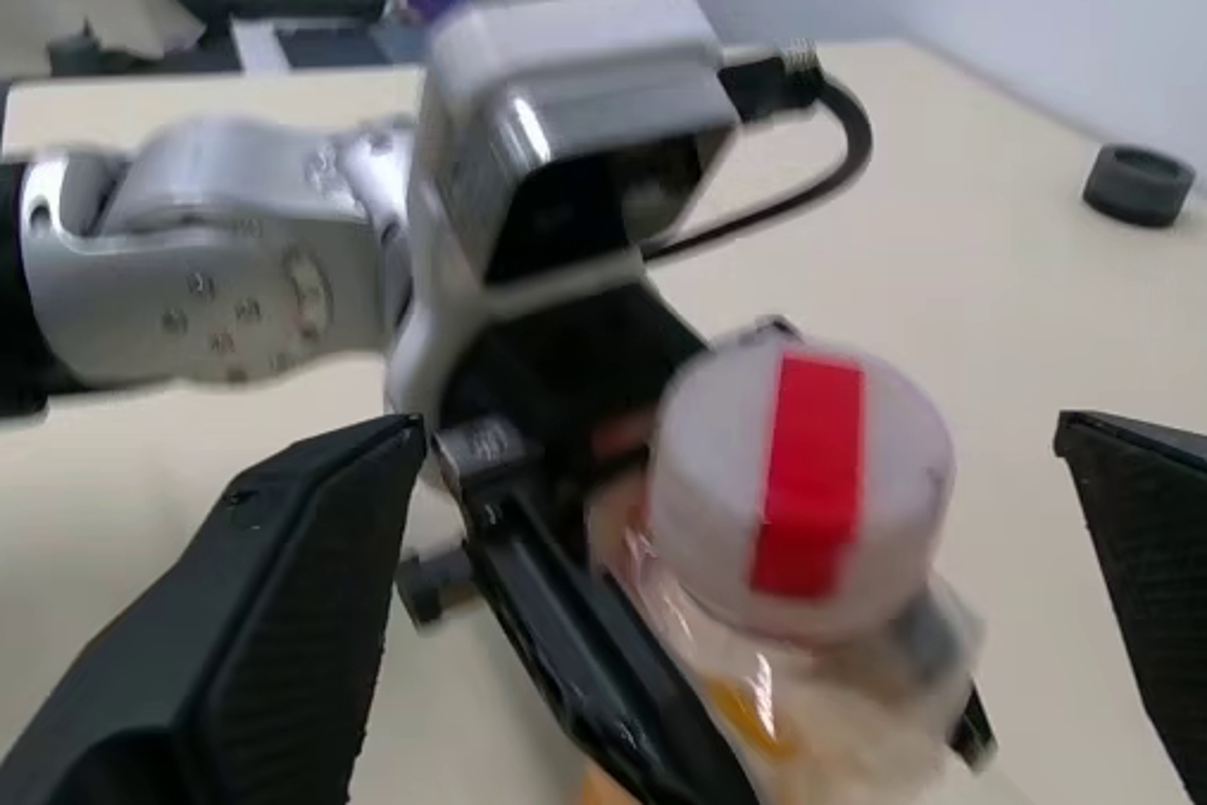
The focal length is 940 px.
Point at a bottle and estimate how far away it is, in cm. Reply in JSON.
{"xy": [779, 529], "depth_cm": 11.3}
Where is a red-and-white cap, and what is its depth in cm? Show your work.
Location: (805, 460)
Edges: (766, 634), (828, 348)
Size in pixels = √((828 - 766)² + (634 - 348)²) = 293 px
True size ≈ 4.0 cm
Distance from the camera = focal length · true size / size in pixels = 940 · 4.0 / 293 = 12.8 cm
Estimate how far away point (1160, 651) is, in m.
0.09
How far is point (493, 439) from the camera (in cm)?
16.9
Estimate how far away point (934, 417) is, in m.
0.13
